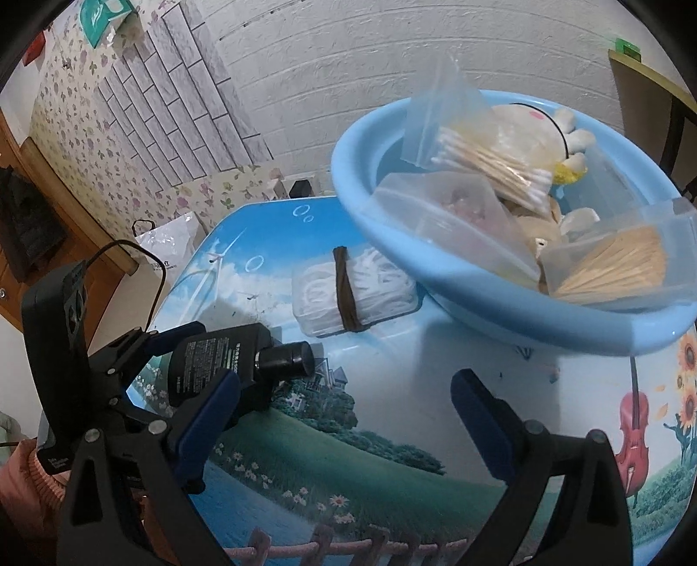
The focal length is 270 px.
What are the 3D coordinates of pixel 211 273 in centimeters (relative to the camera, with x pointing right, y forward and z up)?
(-14.8, 27.1, 2.3)

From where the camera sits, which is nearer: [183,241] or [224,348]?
[224,348]

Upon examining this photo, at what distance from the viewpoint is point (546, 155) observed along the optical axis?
0.387ft

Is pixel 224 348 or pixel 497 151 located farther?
pixel 224 348

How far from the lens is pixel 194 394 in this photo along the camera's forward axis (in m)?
0.16

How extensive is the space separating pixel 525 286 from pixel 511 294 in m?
0.01

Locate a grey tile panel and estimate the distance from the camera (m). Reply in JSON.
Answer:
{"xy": [174, 113], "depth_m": 0.554}

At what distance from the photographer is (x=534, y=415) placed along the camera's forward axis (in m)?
0.11

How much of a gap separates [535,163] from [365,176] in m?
0.10

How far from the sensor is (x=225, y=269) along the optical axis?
0.27 m

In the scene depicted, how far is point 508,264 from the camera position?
0.07m

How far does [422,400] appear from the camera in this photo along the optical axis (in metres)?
0.14

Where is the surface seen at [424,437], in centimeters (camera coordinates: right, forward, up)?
(4.4, 12.9, -7.9)

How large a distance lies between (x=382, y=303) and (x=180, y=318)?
21.5 cm

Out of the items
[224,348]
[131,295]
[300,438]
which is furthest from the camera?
[131,295]

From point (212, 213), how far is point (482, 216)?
1.08 metres

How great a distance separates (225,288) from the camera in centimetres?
24.8

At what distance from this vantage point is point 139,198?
94.1 centimetres

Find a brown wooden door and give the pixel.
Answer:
(86,267)
